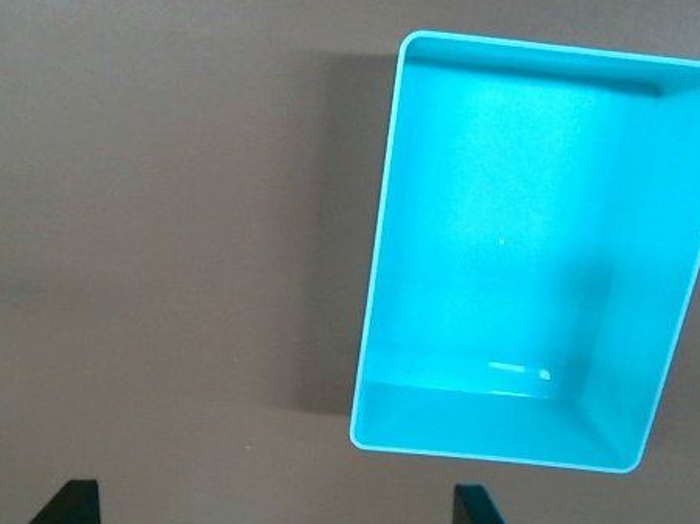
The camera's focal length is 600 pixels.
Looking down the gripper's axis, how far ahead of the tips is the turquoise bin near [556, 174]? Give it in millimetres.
371 millimetres
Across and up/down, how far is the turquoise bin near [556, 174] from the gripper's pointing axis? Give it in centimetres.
21.7 centimetres to the right; 10.7 centimetres up
